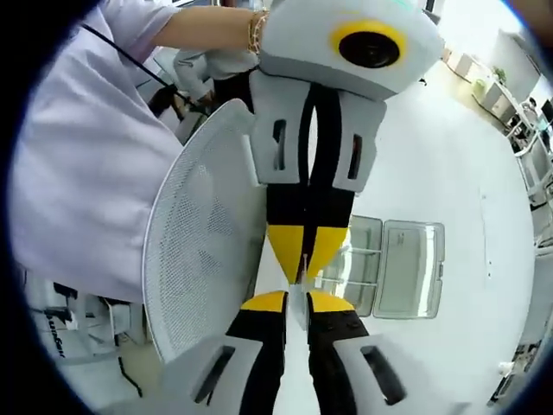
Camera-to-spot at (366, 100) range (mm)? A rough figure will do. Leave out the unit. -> 88
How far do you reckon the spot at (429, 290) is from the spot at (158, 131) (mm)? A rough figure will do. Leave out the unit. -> 535
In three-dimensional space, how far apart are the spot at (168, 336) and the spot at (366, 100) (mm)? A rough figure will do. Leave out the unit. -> 313
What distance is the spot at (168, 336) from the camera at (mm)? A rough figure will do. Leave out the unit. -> 153
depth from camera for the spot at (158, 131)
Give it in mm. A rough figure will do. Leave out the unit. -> 239
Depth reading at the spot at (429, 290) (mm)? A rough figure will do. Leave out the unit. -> 209
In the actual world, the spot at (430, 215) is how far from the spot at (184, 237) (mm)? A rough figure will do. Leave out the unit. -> 467
